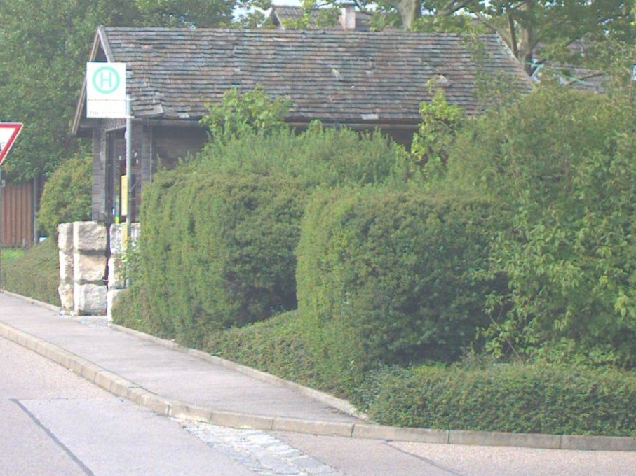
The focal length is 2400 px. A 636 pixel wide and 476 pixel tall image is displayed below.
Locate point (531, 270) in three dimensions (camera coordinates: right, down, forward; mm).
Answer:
(1404, 214, 15976)

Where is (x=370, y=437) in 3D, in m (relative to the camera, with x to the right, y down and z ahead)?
(0.36, 1.35, 16.37)

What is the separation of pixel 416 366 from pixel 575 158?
6.05 feet

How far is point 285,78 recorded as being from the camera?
30729 millimetres

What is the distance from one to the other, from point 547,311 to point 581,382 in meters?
0.63

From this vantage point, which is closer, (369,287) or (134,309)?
(369,287)

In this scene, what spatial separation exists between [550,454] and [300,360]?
15.4 ft

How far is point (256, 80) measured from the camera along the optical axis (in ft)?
99.7

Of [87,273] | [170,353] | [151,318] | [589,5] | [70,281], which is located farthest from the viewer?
[589,5]

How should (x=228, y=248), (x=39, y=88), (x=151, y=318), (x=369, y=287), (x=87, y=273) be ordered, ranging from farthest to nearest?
(x=39, y=88), (x=87, y=273), (x=151, y=318), (x=228, y=248), (x=369, y=287)

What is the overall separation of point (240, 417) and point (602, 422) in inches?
120

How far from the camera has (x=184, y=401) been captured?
734 inches

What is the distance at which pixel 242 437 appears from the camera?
55.1ft

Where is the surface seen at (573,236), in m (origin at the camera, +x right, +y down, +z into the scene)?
(1.68, -0.01, 15.91)

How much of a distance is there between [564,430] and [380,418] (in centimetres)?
154

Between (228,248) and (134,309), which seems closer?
(228,248)

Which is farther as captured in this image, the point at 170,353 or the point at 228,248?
the point at 170,353

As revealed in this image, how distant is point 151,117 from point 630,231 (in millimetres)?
13594

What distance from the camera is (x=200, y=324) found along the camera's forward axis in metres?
24.4

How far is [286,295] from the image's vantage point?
21893 millimetres

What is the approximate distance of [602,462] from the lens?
1493cm

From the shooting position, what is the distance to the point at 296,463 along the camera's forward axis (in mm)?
15096

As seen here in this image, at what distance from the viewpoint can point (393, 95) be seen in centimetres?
3056
